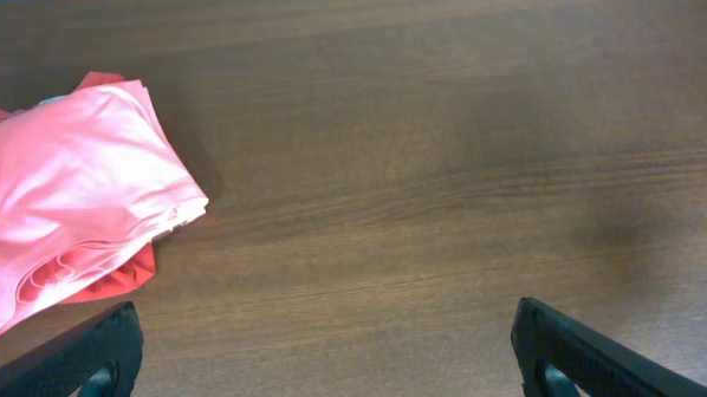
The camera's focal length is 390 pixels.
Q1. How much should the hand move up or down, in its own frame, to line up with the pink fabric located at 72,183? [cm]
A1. down 7.1 centimetres

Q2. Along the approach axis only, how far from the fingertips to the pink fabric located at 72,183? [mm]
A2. 223 millimetres

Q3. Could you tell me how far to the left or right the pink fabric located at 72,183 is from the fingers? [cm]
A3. left 22.1 centimetres

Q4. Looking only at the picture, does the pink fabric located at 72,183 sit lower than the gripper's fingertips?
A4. no

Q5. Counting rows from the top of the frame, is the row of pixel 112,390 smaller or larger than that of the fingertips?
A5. larger

